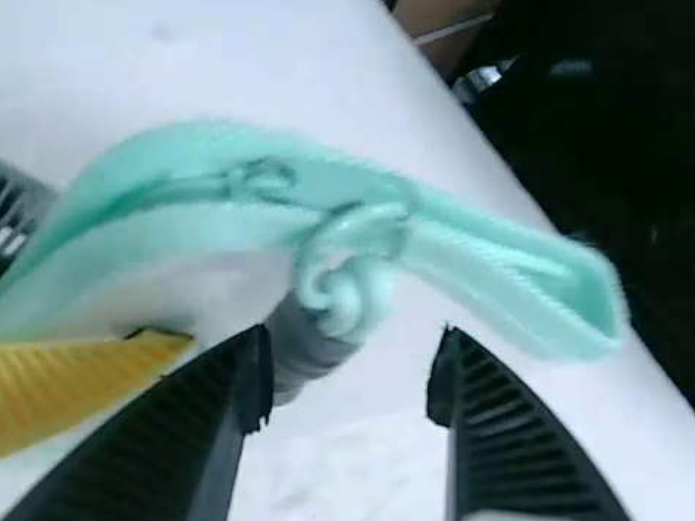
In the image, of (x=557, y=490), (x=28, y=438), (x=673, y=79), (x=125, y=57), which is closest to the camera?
(x=557, y=490)

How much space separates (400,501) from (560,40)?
493mm

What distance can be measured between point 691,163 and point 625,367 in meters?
0.20

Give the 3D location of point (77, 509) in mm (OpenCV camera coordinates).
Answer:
(-35, 32, 85)

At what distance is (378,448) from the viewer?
35.0 cm

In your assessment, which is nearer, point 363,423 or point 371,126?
point 363,423

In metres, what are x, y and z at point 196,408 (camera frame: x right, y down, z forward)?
(-0.025, 0.024, 0.108)

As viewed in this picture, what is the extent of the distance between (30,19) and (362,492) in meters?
0.32

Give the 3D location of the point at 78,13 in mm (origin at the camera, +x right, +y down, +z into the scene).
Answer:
(-163, -150, 396)

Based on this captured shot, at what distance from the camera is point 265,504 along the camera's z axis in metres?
0.31

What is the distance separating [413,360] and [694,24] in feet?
1.09

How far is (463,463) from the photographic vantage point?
0.340 ft

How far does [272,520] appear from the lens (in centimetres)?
30.7

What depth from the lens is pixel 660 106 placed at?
55.7 centimetres

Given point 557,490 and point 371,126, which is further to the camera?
point 371,126

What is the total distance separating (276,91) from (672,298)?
0.43m

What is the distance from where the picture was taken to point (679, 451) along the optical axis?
0.45 m

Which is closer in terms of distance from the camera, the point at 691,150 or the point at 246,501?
the point at 246,501

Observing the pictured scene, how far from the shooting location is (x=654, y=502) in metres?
0.42

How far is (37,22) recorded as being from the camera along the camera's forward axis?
37.9cm

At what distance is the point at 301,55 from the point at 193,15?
0.08 m

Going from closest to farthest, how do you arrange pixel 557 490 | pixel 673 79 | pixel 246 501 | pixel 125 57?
pixel 557 490 < pixel 246 501 < pixel 125 57 < pixel 673 79

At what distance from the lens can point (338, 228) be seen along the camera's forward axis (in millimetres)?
130
